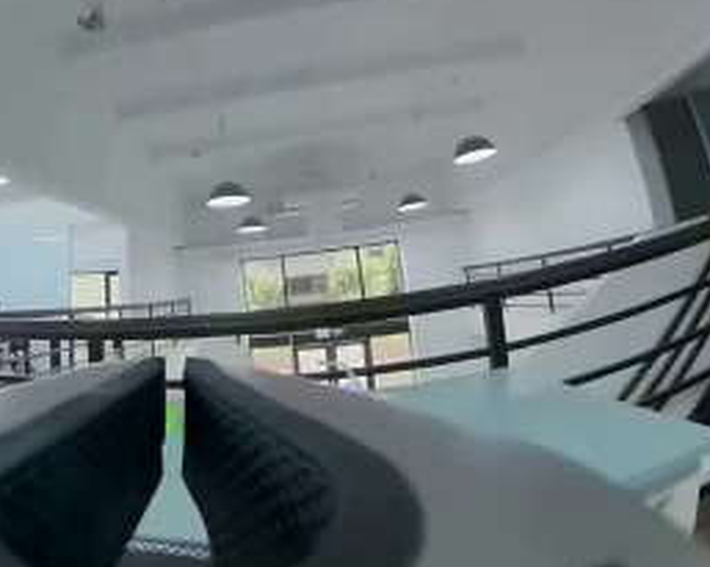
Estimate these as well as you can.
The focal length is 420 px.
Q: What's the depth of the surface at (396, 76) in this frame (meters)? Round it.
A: 5.64 m.
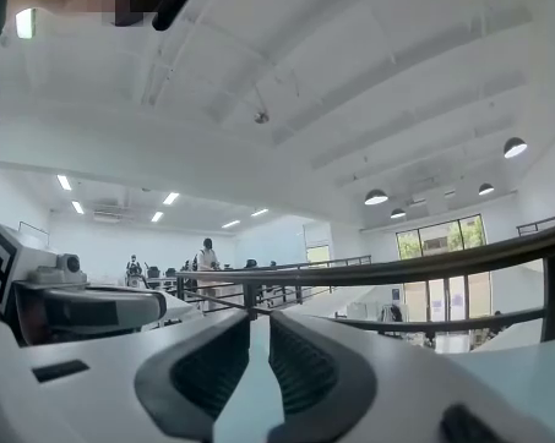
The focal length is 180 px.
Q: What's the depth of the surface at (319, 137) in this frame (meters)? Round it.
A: 4.23 m.
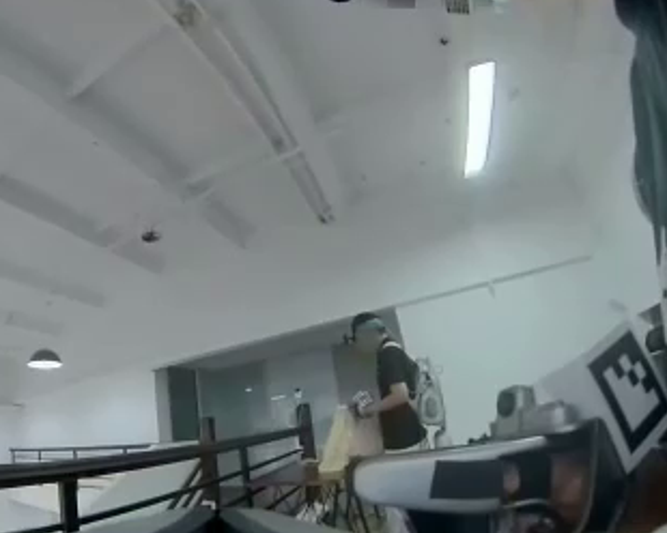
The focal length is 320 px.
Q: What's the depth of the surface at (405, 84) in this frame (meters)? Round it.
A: 3.03 m.
